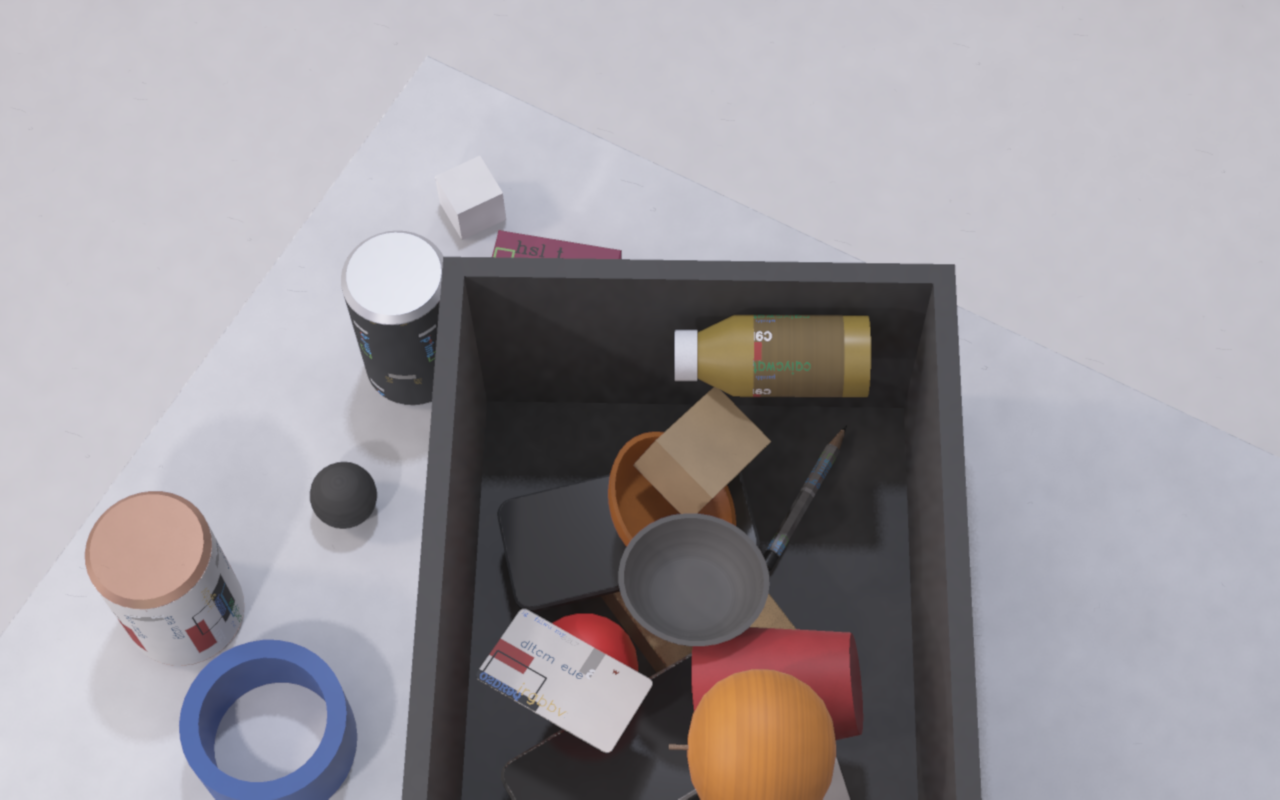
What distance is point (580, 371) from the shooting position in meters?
1.301

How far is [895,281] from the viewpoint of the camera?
118.8 cm

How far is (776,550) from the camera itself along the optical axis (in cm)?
128.5

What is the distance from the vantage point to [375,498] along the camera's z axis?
1291mm

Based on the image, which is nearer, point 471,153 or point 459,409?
point 459,409

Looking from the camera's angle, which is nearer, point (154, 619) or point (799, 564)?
point (154, 619)

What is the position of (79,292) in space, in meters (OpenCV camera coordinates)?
(-0.635, -0.122, 2.312)

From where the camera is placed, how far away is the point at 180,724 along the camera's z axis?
1.203m

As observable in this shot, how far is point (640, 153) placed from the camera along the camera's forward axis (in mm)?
2384

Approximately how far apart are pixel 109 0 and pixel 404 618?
1450 mm

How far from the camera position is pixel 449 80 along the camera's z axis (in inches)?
57.45

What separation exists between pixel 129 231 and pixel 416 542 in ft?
3.835

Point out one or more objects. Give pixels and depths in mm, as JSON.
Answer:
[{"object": "can", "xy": [165, 577], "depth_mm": 1177}, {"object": "block", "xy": [701, 452], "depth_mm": 1195}]

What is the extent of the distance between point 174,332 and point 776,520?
116.8 centimetres

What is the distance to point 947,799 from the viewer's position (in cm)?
108.9

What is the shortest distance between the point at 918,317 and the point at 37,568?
1.260 metres

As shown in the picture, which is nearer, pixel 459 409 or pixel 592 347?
pixel 459 409

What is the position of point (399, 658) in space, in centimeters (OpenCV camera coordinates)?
(-15.0, 16.1, 126.9)
